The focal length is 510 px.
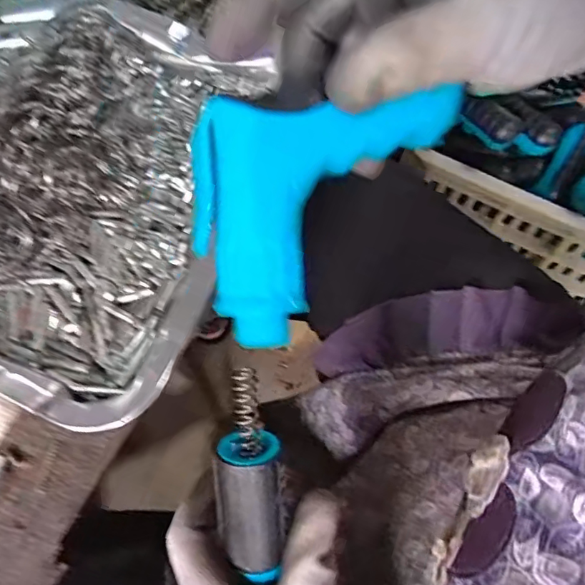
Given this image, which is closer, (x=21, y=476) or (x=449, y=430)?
(x=21, y=476)

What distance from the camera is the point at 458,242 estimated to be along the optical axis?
493mm

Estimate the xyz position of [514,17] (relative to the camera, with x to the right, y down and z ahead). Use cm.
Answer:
(7.2, -8.9, 17.7)

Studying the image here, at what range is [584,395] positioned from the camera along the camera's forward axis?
8.41 inches

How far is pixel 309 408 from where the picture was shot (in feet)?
1.594

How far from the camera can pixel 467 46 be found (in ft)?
0.572

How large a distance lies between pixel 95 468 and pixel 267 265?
0.498 ft

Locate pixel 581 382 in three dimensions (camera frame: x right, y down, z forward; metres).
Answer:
(0.119, 0.038, 0.221)

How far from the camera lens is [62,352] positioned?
26.4 centimetres

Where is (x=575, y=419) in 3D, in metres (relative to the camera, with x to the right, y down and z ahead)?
(0.110, 0.050, 0.208)

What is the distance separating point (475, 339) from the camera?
1.304 ft

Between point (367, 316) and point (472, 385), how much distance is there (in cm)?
10.9

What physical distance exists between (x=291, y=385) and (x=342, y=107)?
0.714m

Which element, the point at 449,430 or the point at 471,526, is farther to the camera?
the point at 449,430

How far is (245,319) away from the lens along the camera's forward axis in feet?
0.593

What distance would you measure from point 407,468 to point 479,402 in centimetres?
6.8

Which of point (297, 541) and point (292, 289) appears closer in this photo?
point (292, 289)

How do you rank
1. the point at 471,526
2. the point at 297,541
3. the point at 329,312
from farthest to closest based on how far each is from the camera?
the point at 329,312
the point at 297,541
the point at 471,526

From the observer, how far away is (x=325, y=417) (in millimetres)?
459

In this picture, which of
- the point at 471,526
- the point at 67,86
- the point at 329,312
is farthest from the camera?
the point at 329,312

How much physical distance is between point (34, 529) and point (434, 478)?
0.225 meters

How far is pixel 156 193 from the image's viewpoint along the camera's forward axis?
0.311 meters

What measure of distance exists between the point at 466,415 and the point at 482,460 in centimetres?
11.6
